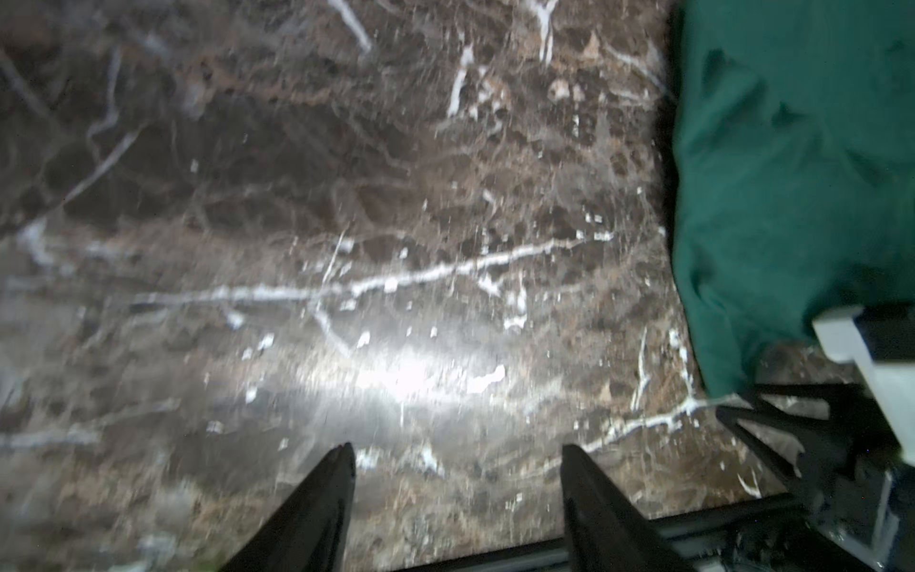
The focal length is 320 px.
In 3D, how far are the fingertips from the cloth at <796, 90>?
0.362m
